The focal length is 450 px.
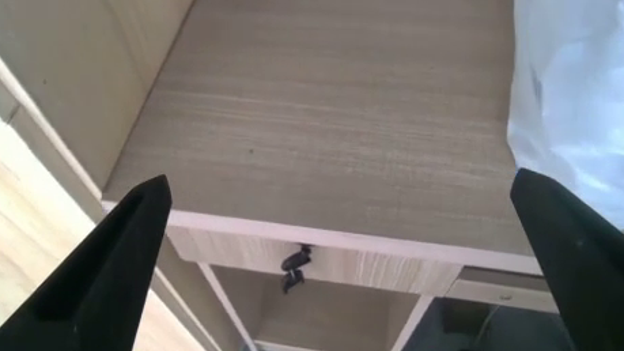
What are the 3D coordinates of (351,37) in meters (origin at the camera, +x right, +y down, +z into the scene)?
(0.042, -0.149, 0.492)

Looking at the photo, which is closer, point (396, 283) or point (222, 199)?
point (222, 199)

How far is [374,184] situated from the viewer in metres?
0.382

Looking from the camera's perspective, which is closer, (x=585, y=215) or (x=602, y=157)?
(x=585, y=215)

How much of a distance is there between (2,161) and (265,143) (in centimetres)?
20.8

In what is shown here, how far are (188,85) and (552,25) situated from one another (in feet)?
1.078

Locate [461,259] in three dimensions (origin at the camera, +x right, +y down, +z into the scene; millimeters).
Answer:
(121, 69, 359)

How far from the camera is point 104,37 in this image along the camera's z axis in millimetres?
360

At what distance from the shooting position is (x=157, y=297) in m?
0.532

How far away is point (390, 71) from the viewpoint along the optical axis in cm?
46.1

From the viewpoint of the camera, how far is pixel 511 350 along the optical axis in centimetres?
97.4

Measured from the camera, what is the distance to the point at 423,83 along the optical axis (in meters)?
0.451

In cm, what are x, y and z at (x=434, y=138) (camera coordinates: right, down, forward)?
(11.1, -3.3, 41.1)

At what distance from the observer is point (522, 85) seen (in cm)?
39.6

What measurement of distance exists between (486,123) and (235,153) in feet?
0.772

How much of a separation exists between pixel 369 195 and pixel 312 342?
601mm

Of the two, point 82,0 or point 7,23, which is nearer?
point 7,23

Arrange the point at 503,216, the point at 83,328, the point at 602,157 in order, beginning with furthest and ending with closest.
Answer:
the point at 503,216
the point at 602,157
the point at 83,328

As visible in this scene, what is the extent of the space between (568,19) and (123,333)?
1.211 feet

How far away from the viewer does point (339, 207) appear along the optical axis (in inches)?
14.49

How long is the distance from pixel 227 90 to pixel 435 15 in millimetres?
253

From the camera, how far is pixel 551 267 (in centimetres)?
10.9

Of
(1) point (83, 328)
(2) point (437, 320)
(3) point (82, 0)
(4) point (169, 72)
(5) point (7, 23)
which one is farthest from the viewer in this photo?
(2) point (437, 320)
